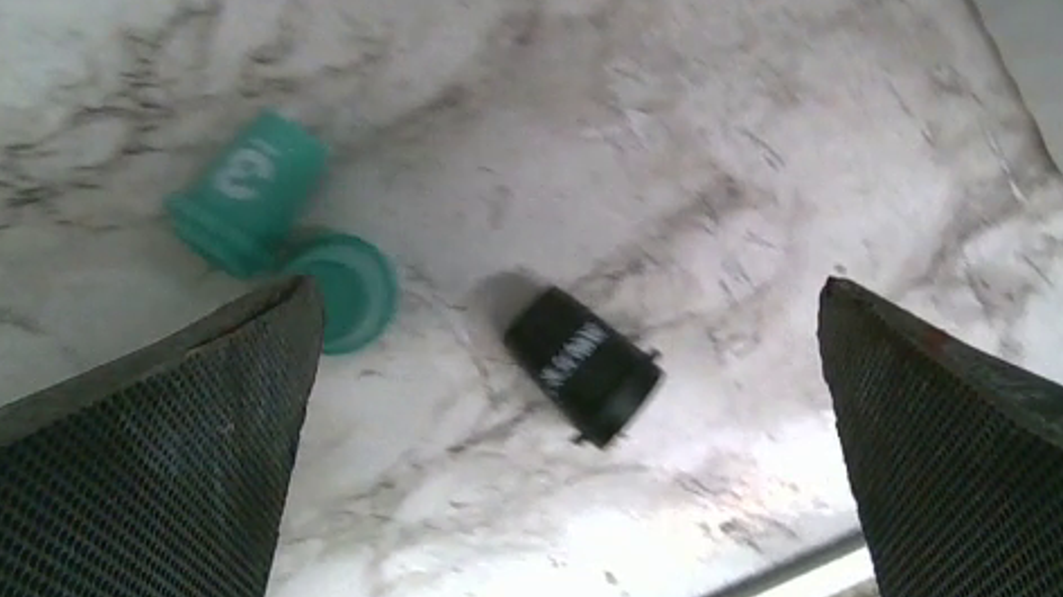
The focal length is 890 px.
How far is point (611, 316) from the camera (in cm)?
28.1
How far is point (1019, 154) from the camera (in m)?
0.305
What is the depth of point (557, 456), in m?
0.275
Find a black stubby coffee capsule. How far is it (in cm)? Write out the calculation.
Location: (579, 359)
Endpoints: (528, 307), (634, 414)
Size in the image = sqrt((634 - 528)**2 + (414 - 307)**2) = 151 px
Physical size ~ 4.3 cm
Depth = focal length * physical size / size in the image = 890 * 4.3 / 151 = 25.3 cm
